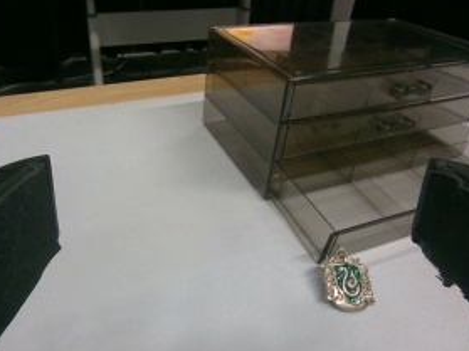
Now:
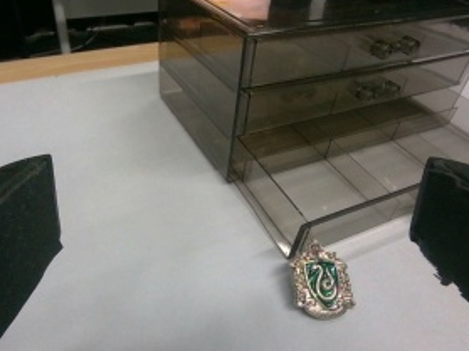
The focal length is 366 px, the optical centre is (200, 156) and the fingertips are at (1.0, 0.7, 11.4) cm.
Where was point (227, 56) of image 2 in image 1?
[269, 93]
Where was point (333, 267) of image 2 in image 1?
[357, 270]
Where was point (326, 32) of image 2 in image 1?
[353, 77]
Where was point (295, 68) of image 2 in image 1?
[325, 105]
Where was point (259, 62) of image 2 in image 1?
[297, 101]
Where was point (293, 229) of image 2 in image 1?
[323, 237]
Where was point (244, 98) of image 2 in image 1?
[283, 129]
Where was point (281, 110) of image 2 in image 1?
[310, 139]
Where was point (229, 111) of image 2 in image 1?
[269, 139]
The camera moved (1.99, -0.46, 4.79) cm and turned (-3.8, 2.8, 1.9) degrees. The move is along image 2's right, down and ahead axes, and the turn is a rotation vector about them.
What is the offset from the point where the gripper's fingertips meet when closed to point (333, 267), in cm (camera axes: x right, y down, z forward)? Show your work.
Match in image 1: (357, 270)
Lens distortion: small
Without the rotation = (357, 270) rotated by (3.8, -2.8, -1.9) degrees = (337, 237)
Disparity in y = 237 - 267 = -30 px
Pixels from centre = 237 - 156 = 81 px
Depth = (focal length × move down - pixels from centre × move ahead) / disparity = (366 × (-0.46) - 81 × 4.79) / (-30) = (-168.36 - 387.99) / (-30) = -556.35 / (-30) = 18.5 cm
Right of the camera = (x - centre x) × depth / focal length = (333 - 200) × 18.5 / 366 = 6.7 cm
Down from the camera = (y - centre y) × depth / focal length = (267 - 156) × 18.5 / 366 = 5.6 cm
Offset = (right, down, depth) - fingertips = (6.7, 5.6, 18.5) - (1.0, 0.7, 11.4) = (5.7, 4.9, 7.1) cm
Between the fingers? no
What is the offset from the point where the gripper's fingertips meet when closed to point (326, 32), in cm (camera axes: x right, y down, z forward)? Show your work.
Match in image 1: (353, 77)
Lens distortion: small
Without the rotation = (353, 77) rotated by (3.8, -2.8, -1.9) degrees = (332, 48)
Disparity in y = 48 - 32 = 16 px
Pixels from centre = 48 - 156 = -108 px
Depth = (focal length × move down - pixels from centre × move ahead) / disparity = (366 × (-0.46) - (-108) × 4.79) / 16 = (-168.36 - (-517.32)) / 16 = 348.96 / 16 = 21.8 cm
Right of the camera = (x - centre x) × depth / focal length = (326 - 200) × 21.8 / 366 = 7.5 cm
Down from the camera = (y - centre y) × depth / focal length = (32 - 156) × 21.8 / 366 = -7.4 cm
Offset = (right, down, depth) - fingertips = (7.5, -7.4, 21.8) - (1.0, 0.7, 11.4) = (6.5, -8.1, 10.4) cm
Between the fingers? no
